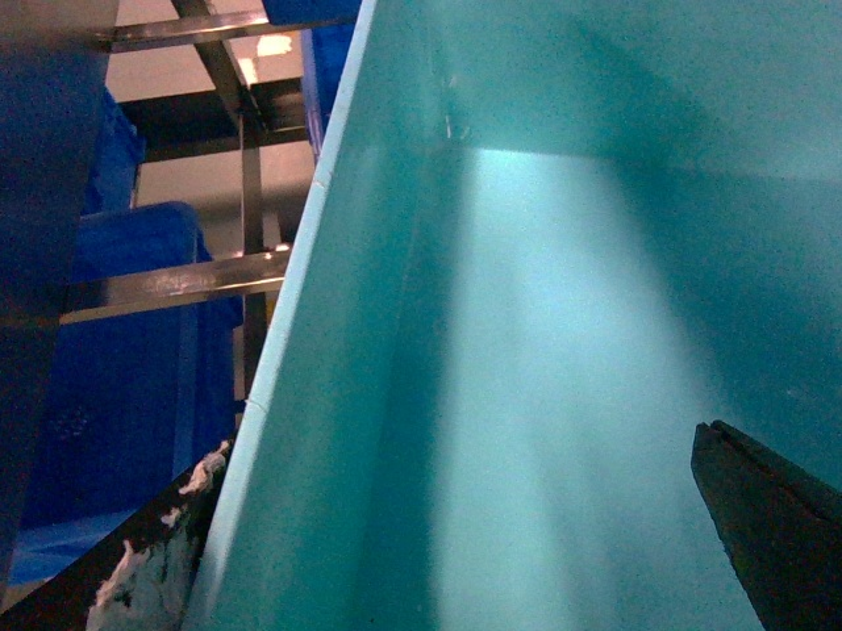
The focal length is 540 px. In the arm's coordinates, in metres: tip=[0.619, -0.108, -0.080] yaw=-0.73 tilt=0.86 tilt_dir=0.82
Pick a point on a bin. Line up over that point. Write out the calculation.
Bin: at (528, 327)
Where the gripper would land: (457, 473)
Offset right in the image: about 0.031 m
Offset up in the image: about 0.056 m
Image right, in the arm's axes = (cos(yaw), sin(yaw)) = (cos(-0.73), sin(-0.73)) = (0.745, -0.667)
Image up, in the arm's axes = (-sin(yaw), cos(yaw)) = (0.667, 0.745)
Move = offset right * image right + offset up * image up = 0.031 * (0.745, -0.667) + 0.056 * (0.667, 0.745) = (0.060, 0.021) m
Goal = tip + move = (0.619, -0.108) + (0.060, 0.021) = (0.679, -0.087) m
Length of the move = sqrt(0.060^2 + 0.021^2) = 0.064 m
Lined up before the move (within 0.02 m)? 0.064 >= 0.02, so no
